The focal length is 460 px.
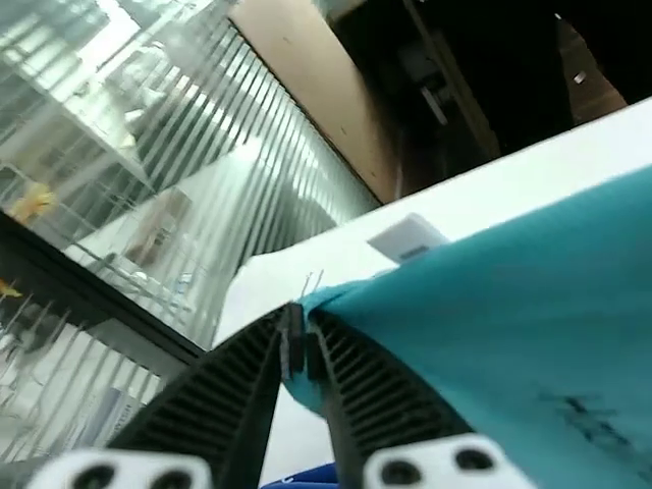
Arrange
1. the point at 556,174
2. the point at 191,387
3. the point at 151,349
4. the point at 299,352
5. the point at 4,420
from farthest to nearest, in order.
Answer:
the point at 151,349 → the point at 4,420 → the point at 556,174 → the point at 299,352 → the point at 191,387

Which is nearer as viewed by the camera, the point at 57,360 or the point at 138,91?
the point at 57,360

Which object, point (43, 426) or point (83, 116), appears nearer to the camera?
point (43, 426)

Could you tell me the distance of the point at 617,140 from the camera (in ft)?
1.561

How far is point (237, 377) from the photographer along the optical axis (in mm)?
98

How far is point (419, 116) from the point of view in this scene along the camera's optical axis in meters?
1.821

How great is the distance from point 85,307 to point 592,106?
4.274 feet

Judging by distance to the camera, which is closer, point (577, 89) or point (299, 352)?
point (299, 352)

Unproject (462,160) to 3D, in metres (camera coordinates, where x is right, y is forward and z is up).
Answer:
(0.473, 1.593, 0.292)

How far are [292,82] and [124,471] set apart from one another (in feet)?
4.225

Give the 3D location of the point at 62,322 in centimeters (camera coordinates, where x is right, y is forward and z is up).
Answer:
(-40.2, 70.8, -11.9)

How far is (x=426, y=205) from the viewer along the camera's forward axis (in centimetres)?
58.7

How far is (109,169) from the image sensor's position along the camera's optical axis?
86.9cm

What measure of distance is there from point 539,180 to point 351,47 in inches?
51.22

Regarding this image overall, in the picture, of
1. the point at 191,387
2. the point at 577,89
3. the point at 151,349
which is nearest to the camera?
the point at 191,387

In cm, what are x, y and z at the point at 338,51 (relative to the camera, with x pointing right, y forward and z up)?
(4.5, 153.7, 64.4)

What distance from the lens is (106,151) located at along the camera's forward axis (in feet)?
2.866

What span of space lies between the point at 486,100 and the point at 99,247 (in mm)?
909

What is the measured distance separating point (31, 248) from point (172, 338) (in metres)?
0.253

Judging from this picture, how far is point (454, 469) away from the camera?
0.235 ft

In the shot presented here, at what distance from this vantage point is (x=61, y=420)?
0.671m

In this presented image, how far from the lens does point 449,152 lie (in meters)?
1.658

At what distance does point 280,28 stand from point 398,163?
574 mm
